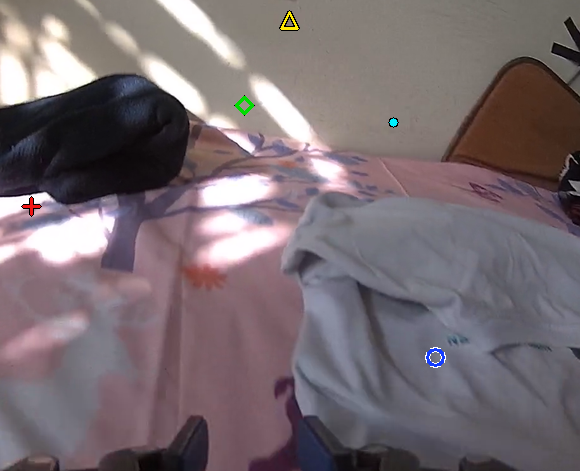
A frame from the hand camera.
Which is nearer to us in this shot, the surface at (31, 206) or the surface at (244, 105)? Looks like the surface at (31, 206).
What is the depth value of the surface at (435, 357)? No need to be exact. Looks like 27cm.
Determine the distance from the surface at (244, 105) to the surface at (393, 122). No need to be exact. Around 21cm, point to point.
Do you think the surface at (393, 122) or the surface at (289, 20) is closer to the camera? The surface at (289, 20), by the look of it.
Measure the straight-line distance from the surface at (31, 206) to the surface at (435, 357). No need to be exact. ~33cm
